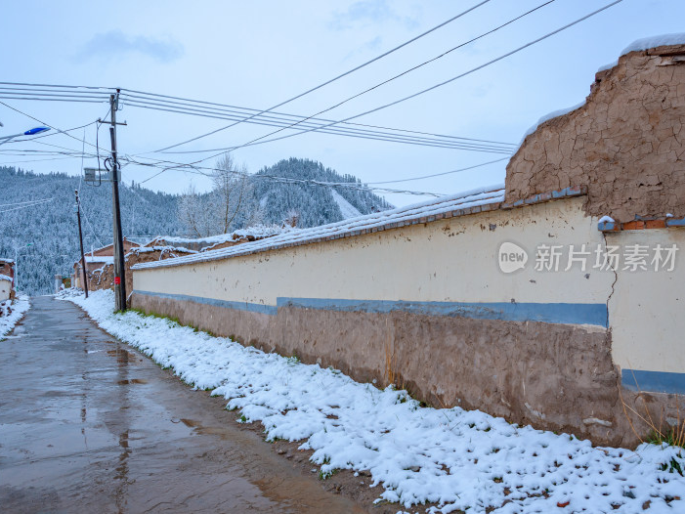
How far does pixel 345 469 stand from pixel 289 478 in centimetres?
52

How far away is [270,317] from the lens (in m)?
9.75

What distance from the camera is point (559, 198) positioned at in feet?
14.5

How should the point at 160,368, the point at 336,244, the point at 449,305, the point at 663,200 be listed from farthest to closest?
the point at 160,368 → the point at 336,244 → the point at 449,305 → the point at 663,200

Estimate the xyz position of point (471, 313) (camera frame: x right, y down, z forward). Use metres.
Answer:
(1.37, 0.60, 5.28)

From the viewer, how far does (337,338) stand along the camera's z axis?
24.9 feet

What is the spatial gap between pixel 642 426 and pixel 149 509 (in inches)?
154

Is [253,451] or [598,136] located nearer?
[598,136]

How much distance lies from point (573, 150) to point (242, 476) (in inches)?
166

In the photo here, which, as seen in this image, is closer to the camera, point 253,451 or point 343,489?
point 343,489

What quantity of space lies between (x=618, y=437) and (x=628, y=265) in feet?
4.51

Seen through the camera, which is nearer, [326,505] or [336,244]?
[326,505]

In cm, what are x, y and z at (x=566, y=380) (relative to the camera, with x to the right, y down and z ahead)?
(195, 108, 435)

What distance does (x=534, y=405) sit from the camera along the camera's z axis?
15.0 feet

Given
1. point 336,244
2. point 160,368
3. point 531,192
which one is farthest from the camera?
point 160,368

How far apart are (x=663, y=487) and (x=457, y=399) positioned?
2.19 meters

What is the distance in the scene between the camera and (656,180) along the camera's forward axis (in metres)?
3.93

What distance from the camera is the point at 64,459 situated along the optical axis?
4.85 metres

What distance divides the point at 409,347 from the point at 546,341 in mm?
1890

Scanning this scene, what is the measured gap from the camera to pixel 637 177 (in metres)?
4.03

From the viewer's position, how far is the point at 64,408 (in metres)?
6.81

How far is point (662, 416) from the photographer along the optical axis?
3.78 m

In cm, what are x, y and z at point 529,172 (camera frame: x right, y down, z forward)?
(177, -80, 473)
